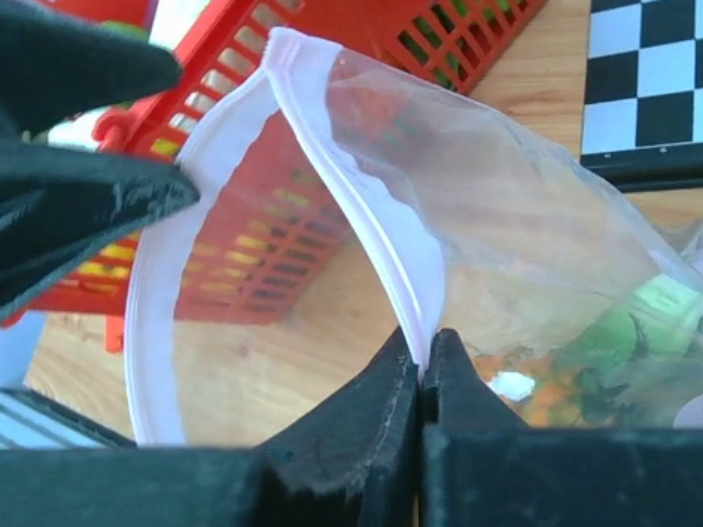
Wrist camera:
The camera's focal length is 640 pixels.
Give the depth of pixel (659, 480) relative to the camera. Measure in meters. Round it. ~0.03 meters.
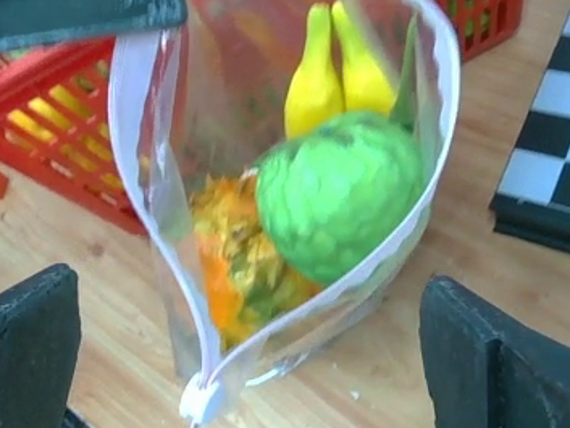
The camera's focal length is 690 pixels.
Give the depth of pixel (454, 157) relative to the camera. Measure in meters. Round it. ~0.55 meters.
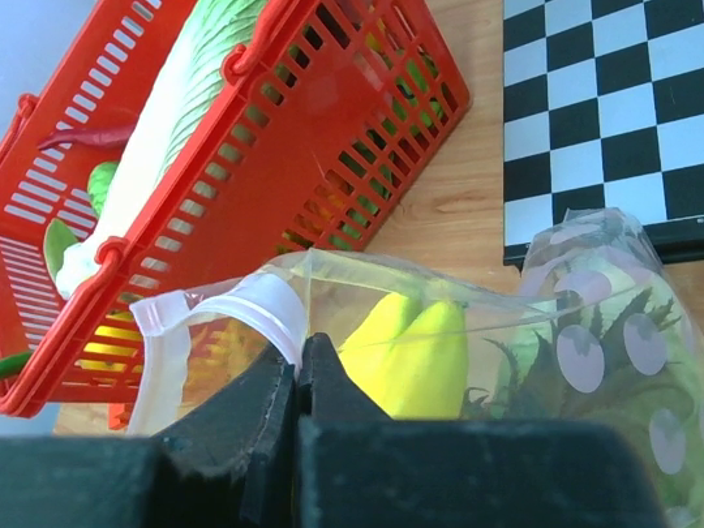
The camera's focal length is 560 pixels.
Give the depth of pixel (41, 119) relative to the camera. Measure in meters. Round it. ~0.56 meters.
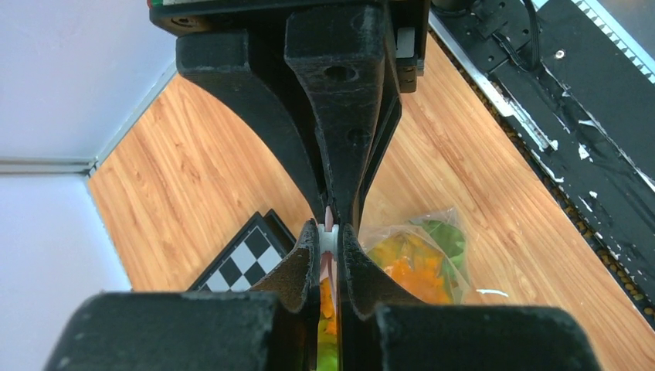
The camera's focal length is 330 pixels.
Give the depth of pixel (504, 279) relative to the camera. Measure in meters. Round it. ~0.38 meters.
